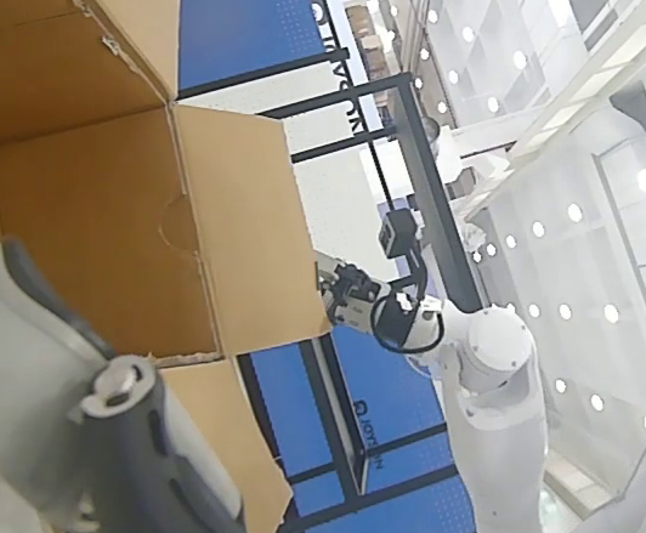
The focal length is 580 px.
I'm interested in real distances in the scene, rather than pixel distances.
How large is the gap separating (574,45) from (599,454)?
177.57 inches

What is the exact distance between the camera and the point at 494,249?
708.2 centimetres

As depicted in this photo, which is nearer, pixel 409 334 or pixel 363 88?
pixel 409 334

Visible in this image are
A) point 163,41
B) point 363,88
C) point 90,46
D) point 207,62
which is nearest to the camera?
point 90,46

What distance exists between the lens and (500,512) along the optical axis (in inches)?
24.54

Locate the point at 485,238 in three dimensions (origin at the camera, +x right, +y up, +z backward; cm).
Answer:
(200.4, 33.8, -708.5)

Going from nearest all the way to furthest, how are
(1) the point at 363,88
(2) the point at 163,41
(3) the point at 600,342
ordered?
(2) the point at 163,41
(1) the point at 363,88
(3) the point at 600,342

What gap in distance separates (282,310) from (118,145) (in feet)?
0.657

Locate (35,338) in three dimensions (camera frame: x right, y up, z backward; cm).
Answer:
(-4.2, -1.0, -9.6)

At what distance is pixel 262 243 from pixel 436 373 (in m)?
0.256

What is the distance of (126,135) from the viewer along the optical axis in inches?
21.00

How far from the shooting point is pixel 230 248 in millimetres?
541

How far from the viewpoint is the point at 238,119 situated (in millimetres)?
591

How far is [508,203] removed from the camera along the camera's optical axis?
6.919 m

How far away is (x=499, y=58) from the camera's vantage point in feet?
19.157

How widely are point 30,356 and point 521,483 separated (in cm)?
61.7

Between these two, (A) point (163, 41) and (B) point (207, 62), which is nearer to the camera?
(A) point (163, 41)

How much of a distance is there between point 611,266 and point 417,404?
3.829 metres

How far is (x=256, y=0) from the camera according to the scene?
11.284 ft

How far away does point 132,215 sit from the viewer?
20.63 inches

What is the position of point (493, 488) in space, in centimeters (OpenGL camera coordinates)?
(18.1, -24.0, -61.7)

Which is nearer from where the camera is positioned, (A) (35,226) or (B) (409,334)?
(A) (35,226)

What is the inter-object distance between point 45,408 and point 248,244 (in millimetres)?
463
